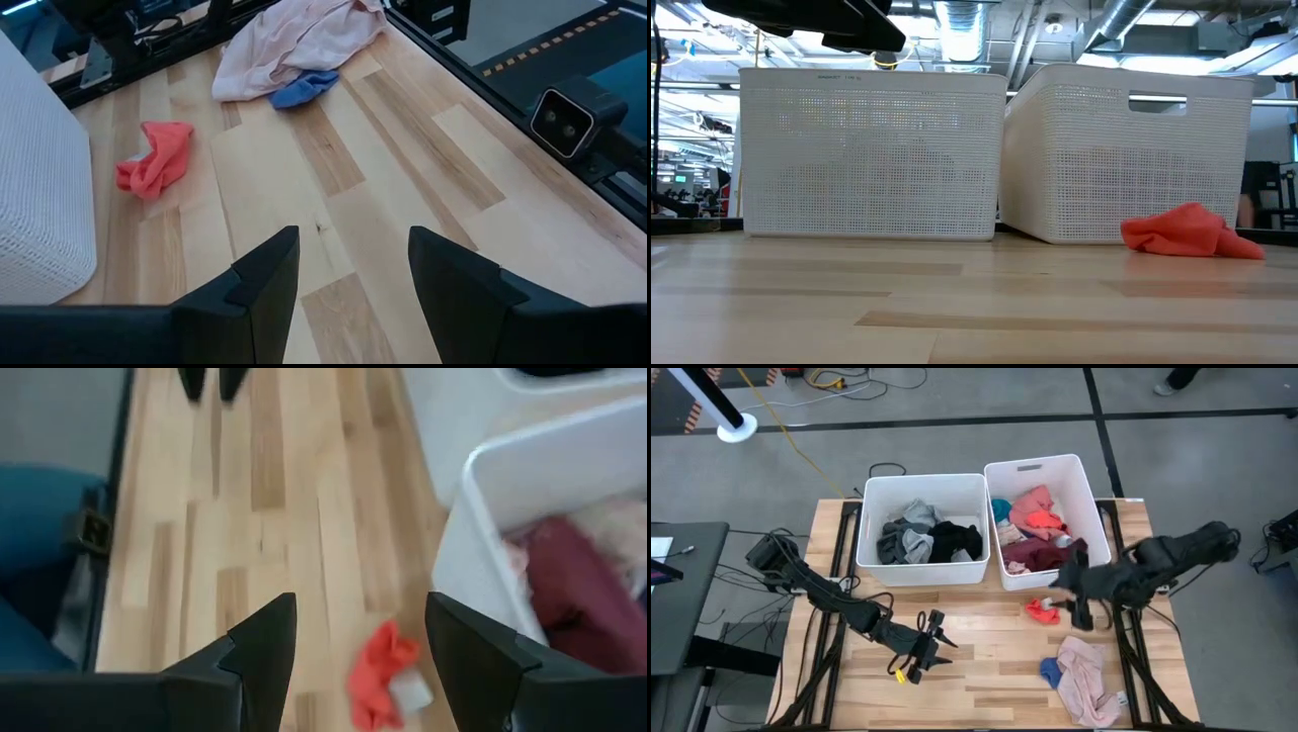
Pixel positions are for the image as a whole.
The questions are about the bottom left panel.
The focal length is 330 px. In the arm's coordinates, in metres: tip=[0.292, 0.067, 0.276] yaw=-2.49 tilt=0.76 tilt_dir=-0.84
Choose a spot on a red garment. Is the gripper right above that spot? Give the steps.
Red garment: at (383, 673)
Where the gripper would land: (356, 662)
Gap right in the picture ≈ 0.026 m
Gap up in the picture ≈ -0.010 m
Picture right, in the arm's axes = (cos(yaw), sin(yaw)) = (cos(-2.49), sin(-2.49)) = (-0.795, -0.606)
Picture up, in the arm's axes = (-sin(yaw), cos(yaw)) = (0.606, -0.795)
Move = gap right * picture right + gap up * picture up = 0.026 * (-0.795, -0.606) + (-0.010) * (0.606, -0.795) = (-0.027, -0.008) m
Target = tip + move = (0.292, 0.067) + (-0.027, -0.008) = (0.265, 0.059) m
Length of the move = sqrt((-0.027)^2 + (-0.008)^2) = 0.028 m
Lined up (within 0.02 m)? 0.028 >= 0.02, so no
